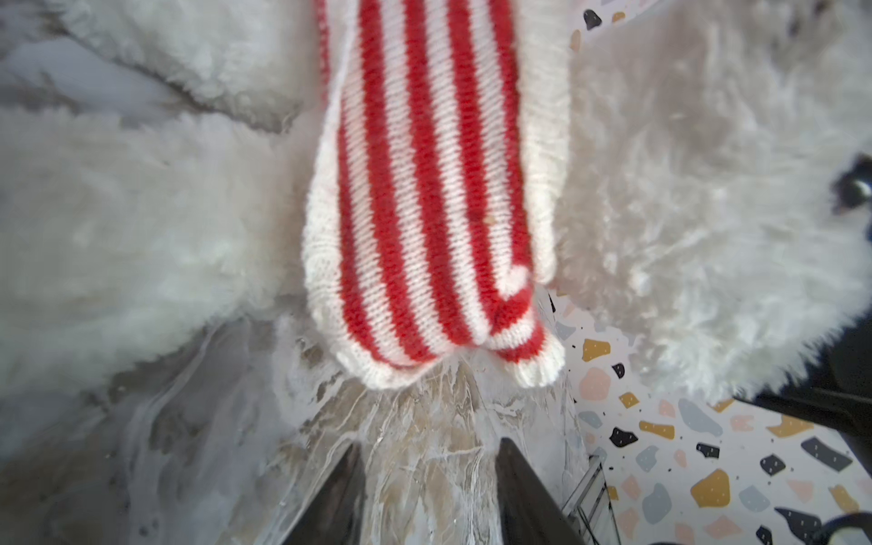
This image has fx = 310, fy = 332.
Taken left-right from the claw, the small knit sweater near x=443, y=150 is located 0.005 m right.
In the gripper's forward direction, the gap from the tips to the small knit sweater measures 0.036 m.
